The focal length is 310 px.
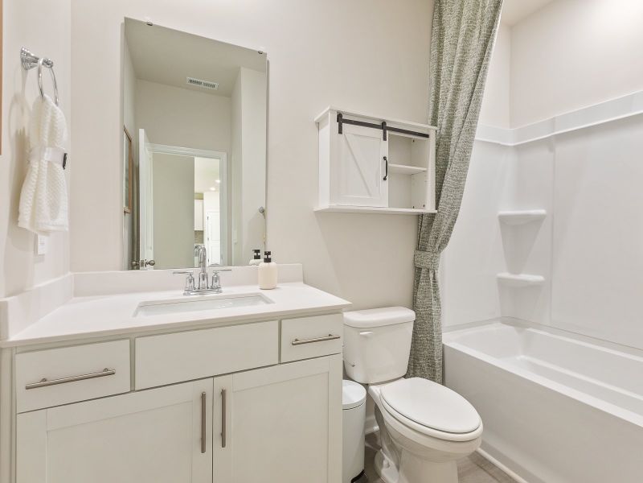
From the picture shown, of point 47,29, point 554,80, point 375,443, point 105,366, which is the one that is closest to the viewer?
point 105,366

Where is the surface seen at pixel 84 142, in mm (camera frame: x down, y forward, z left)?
(-411, 1301, 988)

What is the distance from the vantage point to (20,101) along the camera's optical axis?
905 millimetres

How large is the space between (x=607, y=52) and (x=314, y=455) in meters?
2.77

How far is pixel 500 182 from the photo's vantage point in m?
2.40

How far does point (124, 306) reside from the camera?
1127 mm

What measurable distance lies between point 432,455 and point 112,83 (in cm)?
204

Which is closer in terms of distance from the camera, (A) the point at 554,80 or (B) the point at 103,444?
(B) the point at 103,444

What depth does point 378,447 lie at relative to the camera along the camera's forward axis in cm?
180

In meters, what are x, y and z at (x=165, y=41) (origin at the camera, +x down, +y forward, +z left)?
(-0.92, 1.44, 0.72)

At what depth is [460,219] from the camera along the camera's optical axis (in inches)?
88.6

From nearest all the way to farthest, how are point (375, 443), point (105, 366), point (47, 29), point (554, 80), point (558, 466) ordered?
point (105, 366)
point (47, 29)
point (558, 466)
point (375, 443)
point (554, 80)

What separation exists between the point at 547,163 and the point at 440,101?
0.95 meters

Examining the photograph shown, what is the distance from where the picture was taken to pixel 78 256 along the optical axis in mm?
1293

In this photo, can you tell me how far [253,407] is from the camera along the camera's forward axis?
1.06 metres

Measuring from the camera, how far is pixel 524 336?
90.4 inches

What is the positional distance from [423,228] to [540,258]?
3.20 ft

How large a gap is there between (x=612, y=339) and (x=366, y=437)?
1.58 metres

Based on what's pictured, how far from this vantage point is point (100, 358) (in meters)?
0.86

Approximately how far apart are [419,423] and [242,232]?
1165 millimetres

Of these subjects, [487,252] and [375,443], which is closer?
[375,443]

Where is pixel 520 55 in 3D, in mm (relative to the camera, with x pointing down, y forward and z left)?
(-1439, 2422, -1546)

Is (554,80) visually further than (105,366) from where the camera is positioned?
Yes
